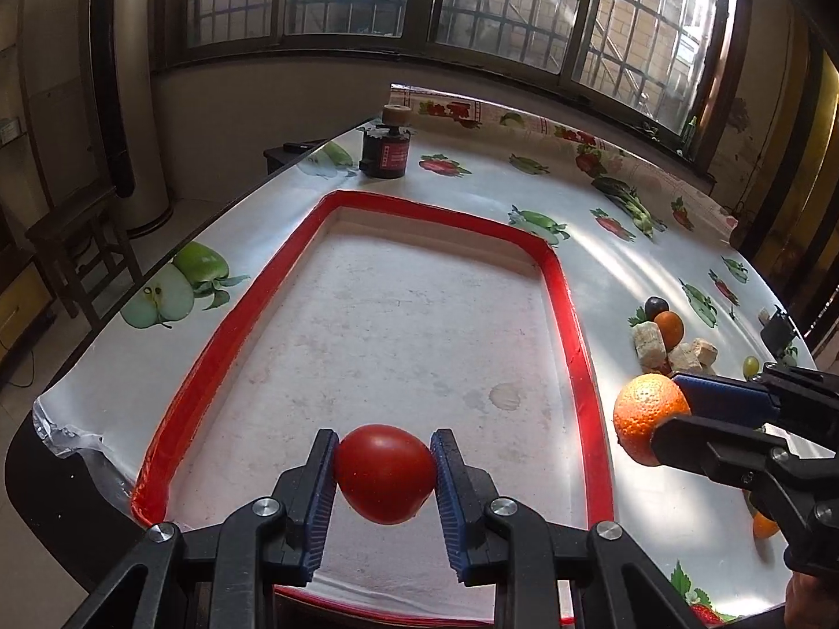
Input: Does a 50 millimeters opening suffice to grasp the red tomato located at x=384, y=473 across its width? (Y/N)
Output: Y
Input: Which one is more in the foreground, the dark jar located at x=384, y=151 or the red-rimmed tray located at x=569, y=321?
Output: The red-rimmed tray
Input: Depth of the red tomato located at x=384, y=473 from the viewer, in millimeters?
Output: About 100 millimeters
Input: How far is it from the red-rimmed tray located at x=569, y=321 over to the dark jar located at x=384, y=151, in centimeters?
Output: About 29 centimeters
